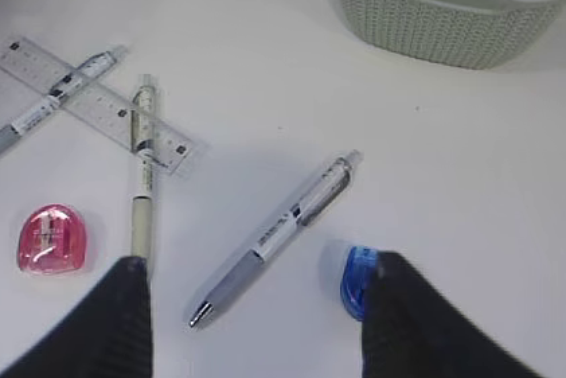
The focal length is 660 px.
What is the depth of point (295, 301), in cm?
38.8
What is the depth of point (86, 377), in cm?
7.8
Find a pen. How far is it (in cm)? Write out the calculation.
Position in the image: (335, 179)
Edge pixels: (189, 325), (359, 155)
Span in the image = sqrt((359 - 189)**2 + (325 - 155)**2) = 240 px
Actual span ~ 15.2 cm
Depth = focal length * actual span / span in the image = 660 * 15.2 / 240 = 41.8 cm
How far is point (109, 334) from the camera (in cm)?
8.8
